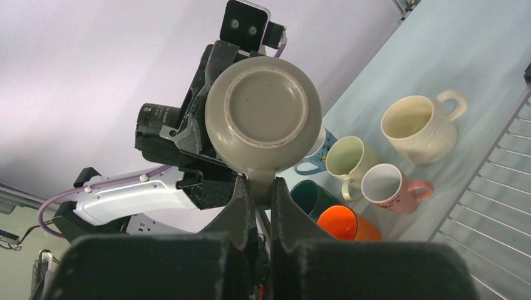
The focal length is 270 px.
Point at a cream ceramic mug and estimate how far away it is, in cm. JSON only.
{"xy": [424, 130], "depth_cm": 42.5}
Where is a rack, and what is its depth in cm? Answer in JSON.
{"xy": [483, 227], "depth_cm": 37.6}
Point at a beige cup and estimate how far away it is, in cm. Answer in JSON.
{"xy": [342, 169], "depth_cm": 54.5}
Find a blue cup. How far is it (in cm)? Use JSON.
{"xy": [315, 157], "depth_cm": 57.4}
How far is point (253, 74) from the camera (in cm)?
13.5
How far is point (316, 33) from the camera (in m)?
0.740
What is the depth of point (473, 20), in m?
0.552
